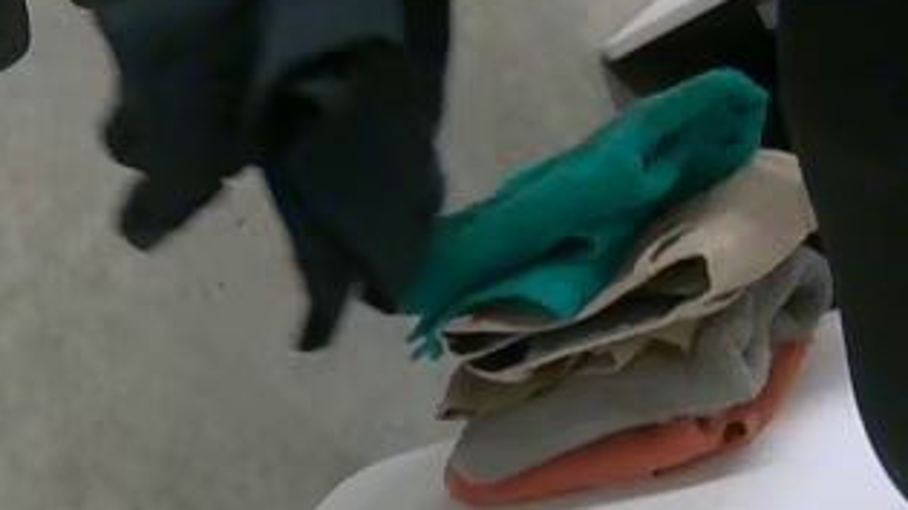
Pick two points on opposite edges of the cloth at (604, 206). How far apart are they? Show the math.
Physical size ≈ 23.1 cm
Endpoints: (418, 321), (765, 108)
Size in pixels = sqrt((765 - 418)^2 + (321 - 108)^2) = 407 px
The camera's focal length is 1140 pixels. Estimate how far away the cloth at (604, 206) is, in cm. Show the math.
Distance = focal length * physical size / size in pixels = 1140 * 23.1 / 407 = 64.7 cm
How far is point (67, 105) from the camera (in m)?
0.928
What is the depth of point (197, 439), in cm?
93.0
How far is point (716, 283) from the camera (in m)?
0.550
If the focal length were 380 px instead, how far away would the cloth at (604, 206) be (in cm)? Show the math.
Distance = focal length * physical size / size in pixels = 380 * 23.1 / 407 = 21.6 cm
